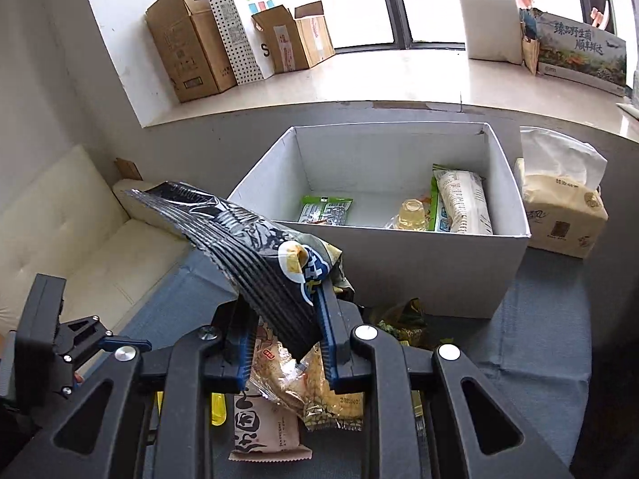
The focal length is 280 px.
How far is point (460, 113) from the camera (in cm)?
32.3
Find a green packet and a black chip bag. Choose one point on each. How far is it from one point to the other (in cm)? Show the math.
Green packet: at (317, 209), depth ≈ 40.4 cm
Black chip bag: at (275, 264), depth ≈ 9.2 cm
Gap in the image plane ≈ 5.5 cm
Depth gap = 40.4 − 9.2 = 31.2 cm
Straight-line distance = √(gap in the image plane² + depth gap²) = √(5.5² + 31.2²) = 31.7 cm
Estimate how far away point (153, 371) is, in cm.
6.1
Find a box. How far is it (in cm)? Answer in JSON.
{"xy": [380, 165], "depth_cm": 38.3}
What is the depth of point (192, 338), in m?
0.073
